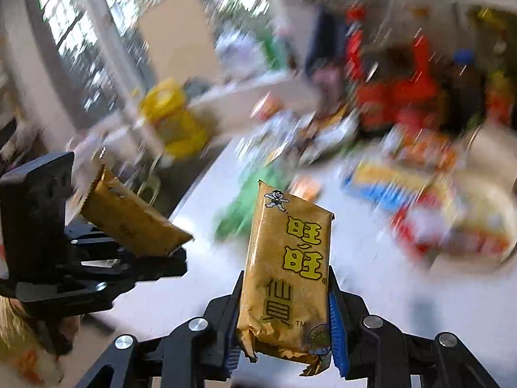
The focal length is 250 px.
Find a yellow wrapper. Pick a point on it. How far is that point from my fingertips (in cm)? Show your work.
Where the fingertips would meet: at (288, 284), depth: about 12.9 cm
Yellow wrapper: at (283, 310), depth: about 8.9 cm
Ahead = object depth - fingertip depth = 8.9 - 12.9 = -4.0 cm
Right of the fingertips: about -0.2 cm
Down from the fingertips: about -0.1 cm
Total distance = sqrt(ahead^2 + right^2 + down^2) = sqrt((-4.0)^2 + (-0.2)^2 + (-0.1)^2) = 4.0 cm
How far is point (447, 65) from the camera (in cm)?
33.6
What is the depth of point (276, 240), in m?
0.108
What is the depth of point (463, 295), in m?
0.208
